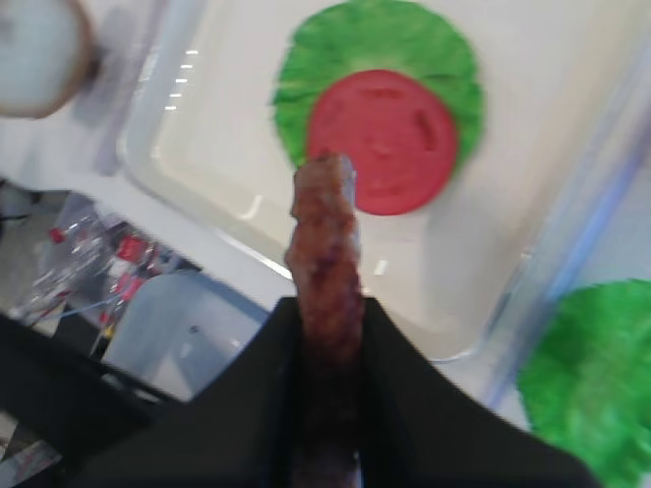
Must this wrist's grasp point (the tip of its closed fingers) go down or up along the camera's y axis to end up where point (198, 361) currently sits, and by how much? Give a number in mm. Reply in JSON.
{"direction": "down", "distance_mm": 74}

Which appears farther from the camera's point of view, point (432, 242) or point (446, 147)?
point (432, 242)

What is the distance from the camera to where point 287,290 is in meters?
0.328

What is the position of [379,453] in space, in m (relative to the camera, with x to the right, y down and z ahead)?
(0.008, 0.034, 0.076)

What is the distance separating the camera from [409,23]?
27.5 centimetres

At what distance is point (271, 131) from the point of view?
324 mm

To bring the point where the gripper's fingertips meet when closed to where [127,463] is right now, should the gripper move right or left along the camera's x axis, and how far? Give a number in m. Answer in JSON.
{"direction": "left", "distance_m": 0.022}

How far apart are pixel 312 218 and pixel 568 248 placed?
22.5cm

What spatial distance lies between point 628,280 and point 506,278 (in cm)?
6.3

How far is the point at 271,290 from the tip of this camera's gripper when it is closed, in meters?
0.213

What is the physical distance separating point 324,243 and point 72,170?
0.333 meters

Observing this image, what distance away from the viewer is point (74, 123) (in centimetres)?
36.5

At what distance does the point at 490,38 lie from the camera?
28.2 centimetres

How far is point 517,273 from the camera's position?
28.9 cm

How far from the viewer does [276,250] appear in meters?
0.325

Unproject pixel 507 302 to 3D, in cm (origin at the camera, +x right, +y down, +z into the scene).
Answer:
(10.5, 4.3, 29.2)

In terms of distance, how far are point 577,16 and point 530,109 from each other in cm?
5.3

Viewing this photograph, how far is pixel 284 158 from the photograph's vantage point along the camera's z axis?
1.060 feet

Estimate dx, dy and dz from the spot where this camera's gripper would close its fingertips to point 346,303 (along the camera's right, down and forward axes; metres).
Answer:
(0.004, -0.010, -0.024)

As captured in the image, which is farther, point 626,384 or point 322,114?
point 322,114

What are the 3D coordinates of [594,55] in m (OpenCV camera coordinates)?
(0.143, -0.093, 0.269)

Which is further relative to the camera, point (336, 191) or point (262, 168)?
point (262, 168)

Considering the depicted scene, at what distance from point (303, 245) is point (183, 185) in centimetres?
26.4

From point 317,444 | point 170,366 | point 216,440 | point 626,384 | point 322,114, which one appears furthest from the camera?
point 170,366

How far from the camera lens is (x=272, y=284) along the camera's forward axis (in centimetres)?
33.0

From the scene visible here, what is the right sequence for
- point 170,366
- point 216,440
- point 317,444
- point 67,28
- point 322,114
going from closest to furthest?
point 216,440 < point 317,444 < point 322,114 < point 67,28 < point 170,366

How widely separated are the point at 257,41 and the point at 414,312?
0.200 meters
